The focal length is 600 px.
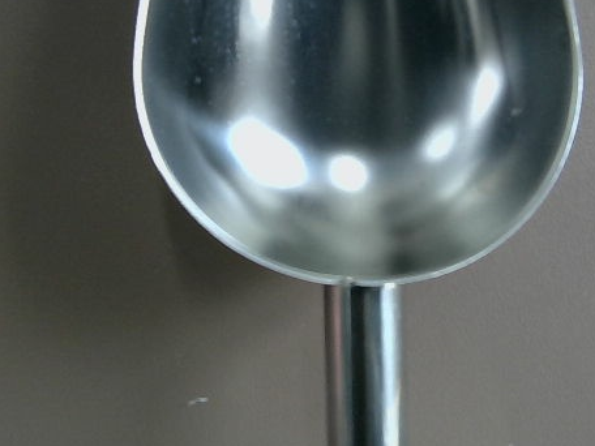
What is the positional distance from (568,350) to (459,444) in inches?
1.74

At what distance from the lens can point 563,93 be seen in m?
0.142

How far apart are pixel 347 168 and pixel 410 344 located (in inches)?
2.71

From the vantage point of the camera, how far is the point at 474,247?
130mm

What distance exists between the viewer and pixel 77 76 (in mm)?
171

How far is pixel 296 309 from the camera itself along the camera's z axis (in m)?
0.183

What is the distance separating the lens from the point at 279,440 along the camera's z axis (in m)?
0.190

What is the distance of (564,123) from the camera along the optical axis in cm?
14.1

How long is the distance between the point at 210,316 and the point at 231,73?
3.03 inches

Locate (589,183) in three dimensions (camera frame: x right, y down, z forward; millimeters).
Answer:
(86, -12, 176)

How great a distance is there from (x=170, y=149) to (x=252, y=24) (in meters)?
0.038

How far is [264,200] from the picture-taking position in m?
0.138

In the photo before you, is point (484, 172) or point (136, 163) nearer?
point (484, 172)

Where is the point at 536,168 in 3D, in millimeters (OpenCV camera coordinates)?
(55, -13, 138)

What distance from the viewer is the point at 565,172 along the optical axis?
0.175m

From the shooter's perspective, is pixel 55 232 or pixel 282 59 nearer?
pixel 282 59

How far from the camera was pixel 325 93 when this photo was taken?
0.145 metres

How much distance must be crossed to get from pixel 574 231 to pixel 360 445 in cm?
10.6

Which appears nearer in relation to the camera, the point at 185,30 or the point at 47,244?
the point at 185,30

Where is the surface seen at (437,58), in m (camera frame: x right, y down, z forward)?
(0.034, -0.040, 0.144)
